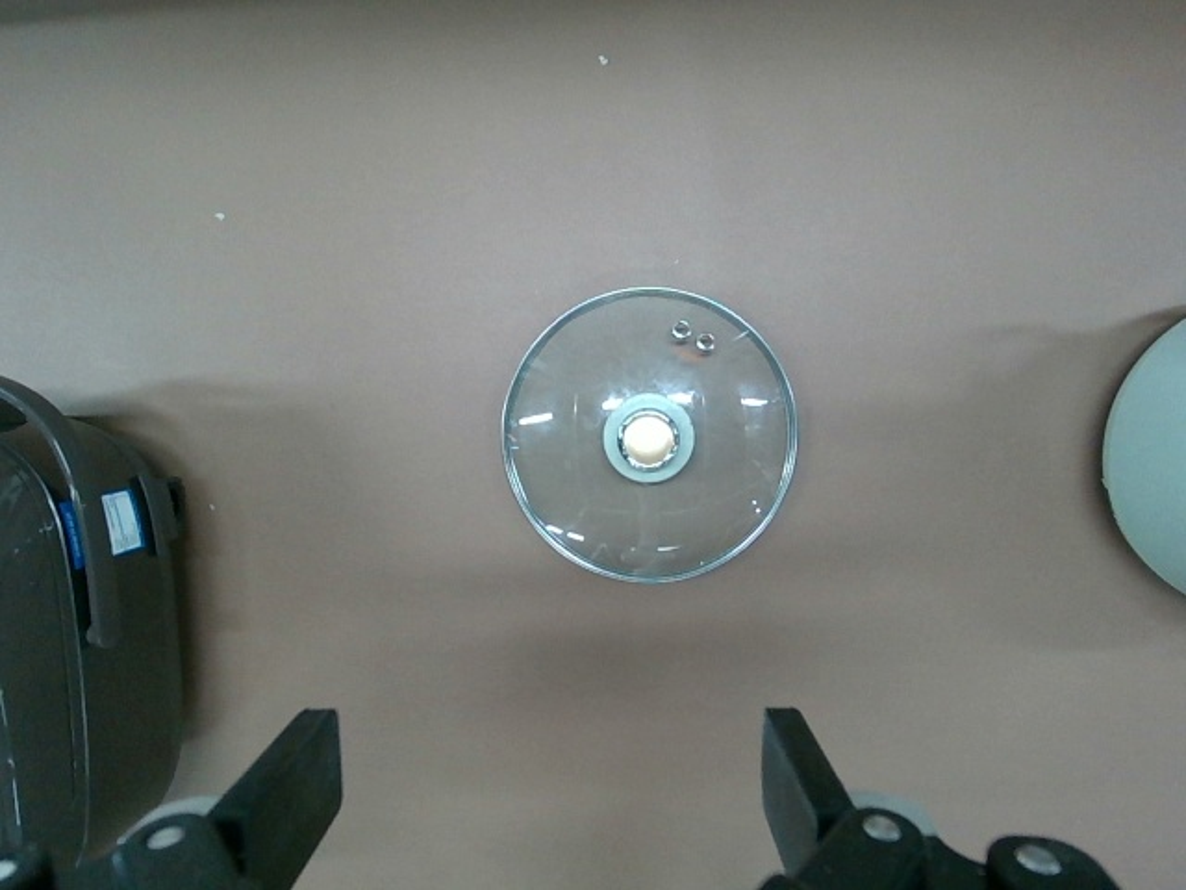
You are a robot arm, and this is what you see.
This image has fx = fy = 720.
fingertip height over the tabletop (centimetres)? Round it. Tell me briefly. The fingertips are 43 centimeters off the tabletop.
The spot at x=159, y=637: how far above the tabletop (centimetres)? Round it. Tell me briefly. The spot at x=159, y=637 is 7 centimeters above the tabletop.
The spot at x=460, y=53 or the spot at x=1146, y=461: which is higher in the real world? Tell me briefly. The one that's higher is the spot at x=1146, y=461.
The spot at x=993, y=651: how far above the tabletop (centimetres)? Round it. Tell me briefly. Relative to the tabletop, the height of the spot at x=993, y=651 is 0 centimeters.
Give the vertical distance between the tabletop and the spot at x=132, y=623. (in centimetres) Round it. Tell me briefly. The spot at x=132, y=623 is 10 centimeters above the tabletop.
